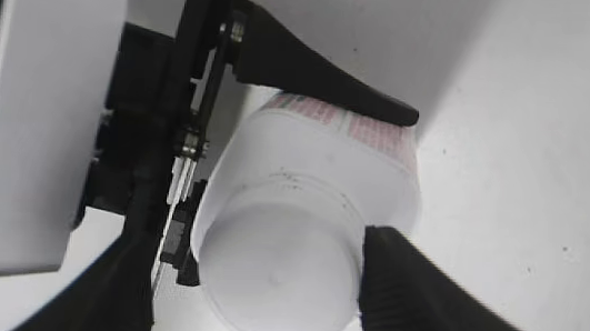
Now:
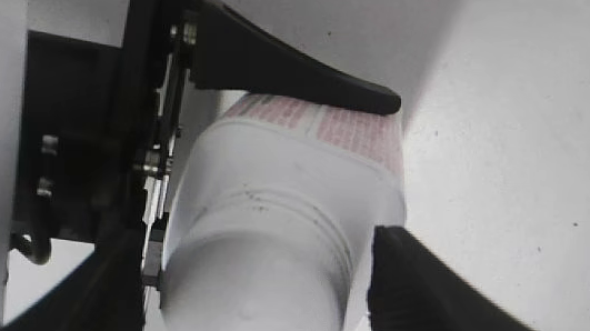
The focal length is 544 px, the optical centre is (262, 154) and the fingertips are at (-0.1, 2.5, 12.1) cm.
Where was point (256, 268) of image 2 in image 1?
[288, 239]
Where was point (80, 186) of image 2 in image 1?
[126, 157]
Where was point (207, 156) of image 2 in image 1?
[248, 139]
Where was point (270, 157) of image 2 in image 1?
[306, 146]
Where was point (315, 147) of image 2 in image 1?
[346, 142]
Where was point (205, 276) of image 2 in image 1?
[241, 241]
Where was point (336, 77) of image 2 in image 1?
[362, 87]
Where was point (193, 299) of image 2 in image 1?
[229, 261]
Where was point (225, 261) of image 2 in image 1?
[261, 229]
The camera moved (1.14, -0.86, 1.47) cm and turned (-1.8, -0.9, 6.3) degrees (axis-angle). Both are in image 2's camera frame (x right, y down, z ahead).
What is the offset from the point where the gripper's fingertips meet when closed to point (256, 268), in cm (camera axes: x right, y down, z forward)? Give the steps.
In image 1: (288, 239)
Lens distortion: small
With the camera's turn undone = (288, 239) rotated by (1.8, 0.9, -6.3) degrees = (305, 218)
Parallax in y = 218 - 268 = -50 px
Pixels from centre = 218 - 154 = 64 px
Depth = (focal length × move down - pixels from centre × move ahead) / parallax = (544 × (-0.86) - 64 × 1.47) / (-50) = (-467.84 - 94.08) / (-50) = -561.92 / (-50) = 11.2 cm
Right of the camera = (x - centre x) × depth / focal length = (256 - 262) × 11.2 / 544 = -0.1 cm
Down from the camera = (y - centre y) × depth / focal length = (268 - 154) × 11.2 / 544 = 2.3 cm
Offset = (right, down, depth) - fingertips = (-0.1, 2.3, 11.2) - (-0.1, 2.5, 12.1) = (0.0, -0.2, -0.9) cm
Between the fingers? yes
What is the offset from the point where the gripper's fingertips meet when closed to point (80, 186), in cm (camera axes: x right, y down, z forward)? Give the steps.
In image 1: (126, 157)
Lens distortion: small
With the camera's turn undone = (126, 157) rotated by (1.8, 0.9, -6.3) degrees = (135, 154)
Parallax in x = 135 - 80 = 55 px
Pixels from centre = 135 - 262 = -127 px
Depth = (focal length × move right - pixels from centre × move ahead) / parallax = (544 × 1.14 - (-127) × 1.47) / 55 = (620.16 - (-186.69)) / 55 = 806.85 / 55 = 14.7 cm
Right of the camera = (x - centre x) × depth / focal length = (80 - 262) × 14.7 / 544 = -4.9 cm
Down from the camera = (y - centre y) × depth / focal length = (186 - 154) × 14.7 / 544 = 0.9 cm
Offset = (right, down, depth) - fingertips = (-4.9, 0.9, 14.7) - (-0.1, 2.5, 12.1) = (-4.8, -1.6, 2.6) cm
Between the fingers? no
